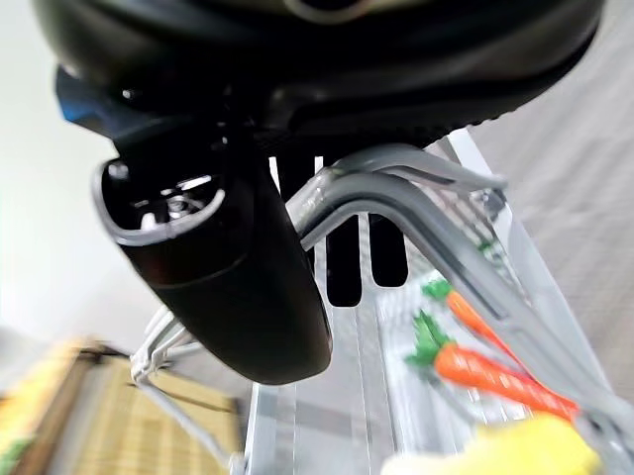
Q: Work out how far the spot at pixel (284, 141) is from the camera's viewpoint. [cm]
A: 6.6 cm.
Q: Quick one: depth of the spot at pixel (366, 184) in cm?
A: 7.9 cm.
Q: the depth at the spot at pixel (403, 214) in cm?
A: 8.0 cm.
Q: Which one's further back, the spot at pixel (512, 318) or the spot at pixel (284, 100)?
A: The spot at pixel (512, 318).
